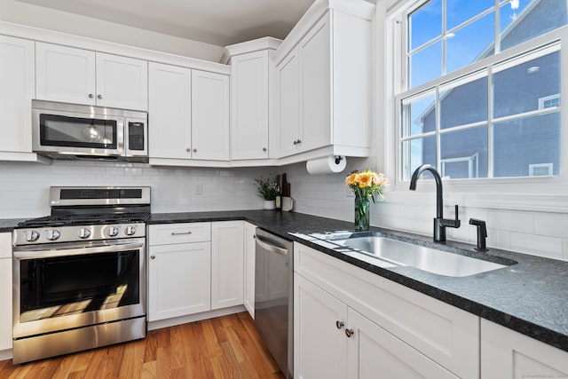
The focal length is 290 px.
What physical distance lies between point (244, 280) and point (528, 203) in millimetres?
2070

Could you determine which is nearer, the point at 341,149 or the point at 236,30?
the point at 341,149

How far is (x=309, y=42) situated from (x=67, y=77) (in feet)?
6.33

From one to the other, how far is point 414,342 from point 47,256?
2300 mm

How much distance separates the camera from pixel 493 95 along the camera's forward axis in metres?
1.37

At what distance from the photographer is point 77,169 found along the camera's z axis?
2576 mm

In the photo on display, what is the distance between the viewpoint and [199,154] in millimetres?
2727

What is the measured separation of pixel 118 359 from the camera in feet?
6.52

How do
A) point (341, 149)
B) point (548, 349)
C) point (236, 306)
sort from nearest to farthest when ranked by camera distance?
1. point (548, 349)
2. point (341, 149)
3. point (236, 306)

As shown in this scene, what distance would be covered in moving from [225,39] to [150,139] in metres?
1.37

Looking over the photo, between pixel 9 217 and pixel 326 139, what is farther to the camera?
pixel 9 217

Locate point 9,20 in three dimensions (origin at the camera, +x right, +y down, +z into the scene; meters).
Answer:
(-2.37, -1.45, 2.46)

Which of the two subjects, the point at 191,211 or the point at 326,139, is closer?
the point at 326,139

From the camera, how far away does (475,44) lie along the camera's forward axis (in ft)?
4.82

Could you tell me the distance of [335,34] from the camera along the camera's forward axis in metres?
1.83

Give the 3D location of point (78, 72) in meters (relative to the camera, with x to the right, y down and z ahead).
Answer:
(-1.66, -0.95, 2.31)

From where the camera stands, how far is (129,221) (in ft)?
7.21

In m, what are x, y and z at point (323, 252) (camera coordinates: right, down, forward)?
(0.18, 0.29, 1.31)

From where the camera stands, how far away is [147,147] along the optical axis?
252 cm

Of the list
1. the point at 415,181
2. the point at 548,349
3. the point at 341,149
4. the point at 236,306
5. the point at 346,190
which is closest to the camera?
the point at 548,349

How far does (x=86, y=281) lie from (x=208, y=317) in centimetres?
102

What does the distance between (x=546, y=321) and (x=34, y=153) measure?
299 cm

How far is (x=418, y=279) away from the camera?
0.83m
